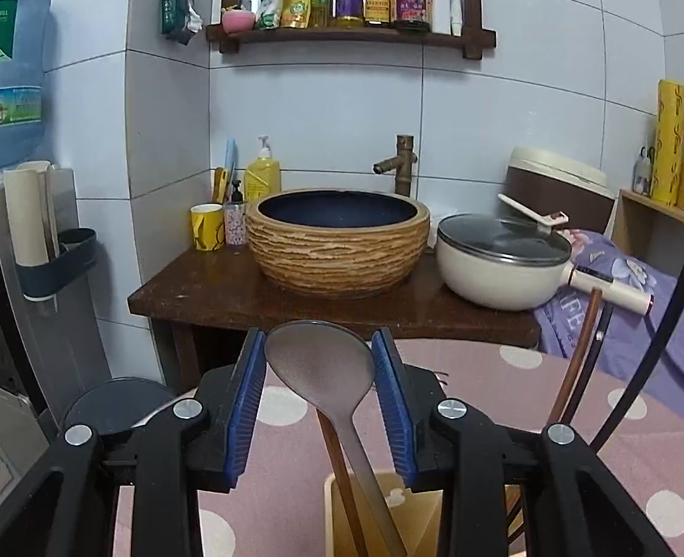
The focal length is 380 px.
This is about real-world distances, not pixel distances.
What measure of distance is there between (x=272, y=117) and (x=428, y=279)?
0.591 metres

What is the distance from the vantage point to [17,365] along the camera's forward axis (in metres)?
0.504

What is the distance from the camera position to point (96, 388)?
730 millimetres

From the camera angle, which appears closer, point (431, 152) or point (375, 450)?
point (375, 450)

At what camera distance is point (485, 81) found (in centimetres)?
85.8

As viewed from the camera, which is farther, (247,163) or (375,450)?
(247,163)

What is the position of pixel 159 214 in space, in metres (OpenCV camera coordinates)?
(-0.407, -0.137, 0.756)

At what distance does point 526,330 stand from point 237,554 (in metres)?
0.565

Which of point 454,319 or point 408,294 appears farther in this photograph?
point 408,294

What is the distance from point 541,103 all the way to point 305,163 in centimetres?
70.3

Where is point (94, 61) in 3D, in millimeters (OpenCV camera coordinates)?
(-484, -416, 524)

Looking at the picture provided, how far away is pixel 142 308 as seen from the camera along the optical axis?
654 mm

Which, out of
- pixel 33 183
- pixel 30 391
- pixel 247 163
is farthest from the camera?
pixel 247 163

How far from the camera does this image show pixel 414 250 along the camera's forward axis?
26.89 inches

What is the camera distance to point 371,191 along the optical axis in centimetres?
90.5

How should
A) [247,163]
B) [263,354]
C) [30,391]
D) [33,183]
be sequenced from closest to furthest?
[263,354] < [33,183] < [30,391] < [247,163]

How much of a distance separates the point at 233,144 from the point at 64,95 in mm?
493

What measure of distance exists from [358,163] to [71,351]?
2.840ft

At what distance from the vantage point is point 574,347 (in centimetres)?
60.6

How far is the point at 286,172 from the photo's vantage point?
99.5 cm

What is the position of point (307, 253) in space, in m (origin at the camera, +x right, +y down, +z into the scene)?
(-0.058, -0.041, 0.624)

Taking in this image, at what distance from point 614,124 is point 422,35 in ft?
2.211

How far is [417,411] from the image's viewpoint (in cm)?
8.5
